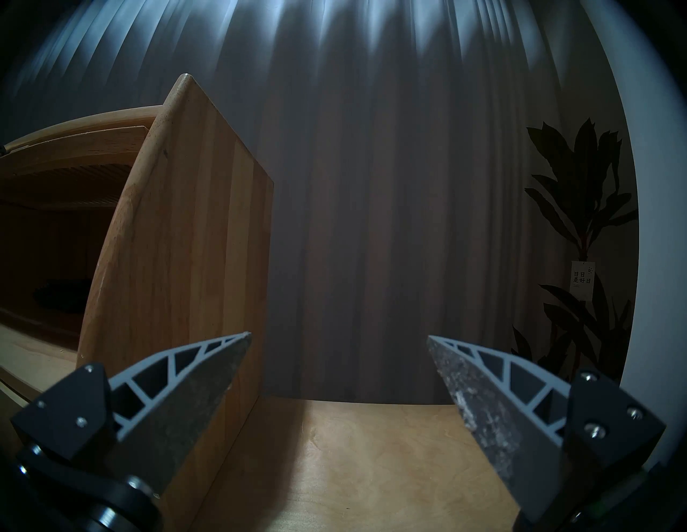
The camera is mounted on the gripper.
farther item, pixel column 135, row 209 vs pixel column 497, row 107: pixel column 497, row 107
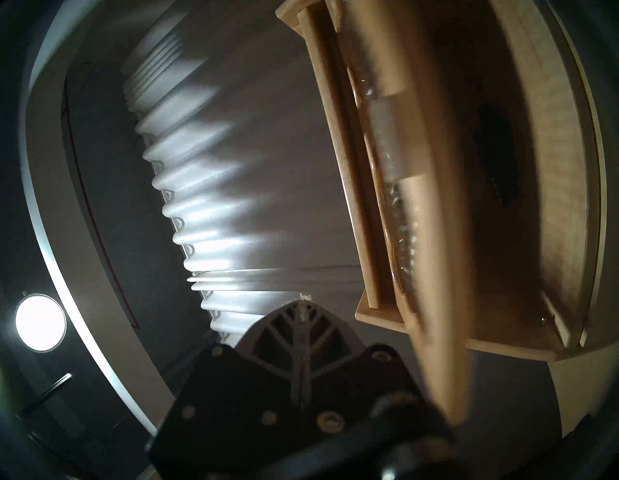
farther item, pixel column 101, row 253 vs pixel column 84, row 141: pixel column 101, row 253
